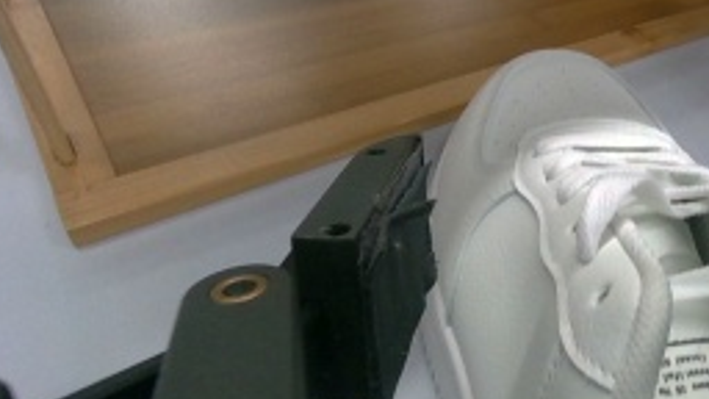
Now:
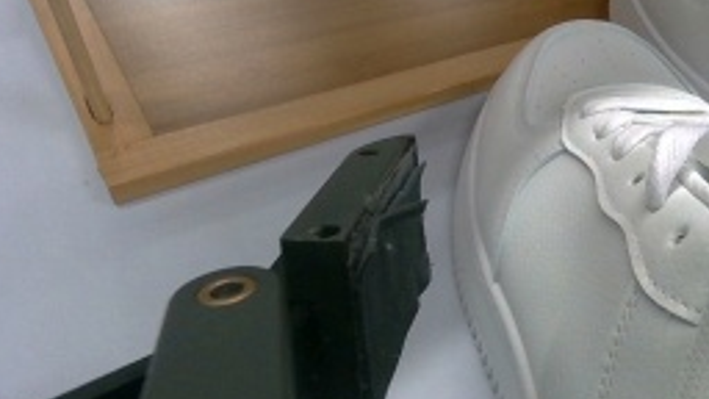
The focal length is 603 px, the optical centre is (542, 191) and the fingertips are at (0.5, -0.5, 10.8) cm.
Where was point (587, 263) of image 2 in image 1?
[527, 313]
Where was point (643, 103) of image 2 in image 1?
[598, 141]
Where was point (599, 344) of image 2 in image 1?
out of view
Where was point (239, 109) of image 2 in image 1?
[206, 145]
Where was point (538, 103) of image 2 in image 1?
[496, 139]
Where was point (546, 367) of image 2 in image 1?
out of view
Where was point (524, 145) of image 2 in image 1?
[479, 184]
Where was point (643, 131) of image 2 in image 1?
[589, 174]
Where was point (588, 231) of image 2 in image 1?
[531, 278]
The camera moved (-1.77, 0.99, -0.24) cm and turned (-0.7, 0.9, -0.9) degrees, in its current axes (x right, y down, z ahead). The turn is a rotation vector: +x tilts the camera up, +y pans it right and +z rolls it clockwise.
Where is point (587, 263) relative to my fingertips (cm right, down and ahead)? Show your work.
Match in image 1: (527, 313)
Lens distortion: small
With the camera's turn undone = (527, 313) rotated by (0.7, -0.9, 0.9) degrees = (516, 305)
Disparity in x = 516 - 587 = -71 px
Pixels from centre = 516 - 542 = -26 px
Depth = (focal length · move right - pixels from centre · move ahead) / disparity = (603 · (-1.77) - (-26) · (-0.24)) / (-71) = (-1067.31 - 6.24) / (-71) = -1073.55 / (-71) = 15.1 cm
Right of the camera = (x - centre x) · depth / focal length = (587 - 542) · 15.1 / 603 = 1.1 cm
Down from the camera = (y - centre y) · depth / focal length = (263 - 191) · 15.1 / 603 = 1.8 cm
Offset = (right, down, depth) - fingertips = (1.1, 1.8, 15.1) - (0.5, -0.5, 10.8) = (0.6, 2.3, 4.3) cm
Between the fingers? no
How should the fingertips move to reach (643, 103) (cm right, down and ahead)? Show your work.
Match in image 1: (598, 141)
Lens distortion: small
With the camera's turn undone = (598, 141) rotated by (0.7, -0.9, 0.9) degrees = (589, 134)
Disparity in x = 589 - 643 = -54 px
Pixels from centre = 589 - 542 = 47 px
Depth = (focal length · move right - pixels from centre · move ahead) / disparity = (603 · (-1.77) - 47 · (-0.24)) / (-54) = (-1067.31 - (-11.28)) / (-54) = -1056.03 / (-54) = 19.6 cm
Right of the camera = (x - centre x) · depth / focal length = (643 - 542) · 19.6 / 603 = 3.3 cm
Down from the camera = (y - centre y) · depth / focal length = (103 - 191) · 19.6 / 603 = -2.9 cm
Offset = (right, down, depth) - fingertips = (3.3, -2.9, 19.6) - (0.5, -0.5, 10.8) = (2.8, -2.4, 8.8) cm
Between the fingers? no
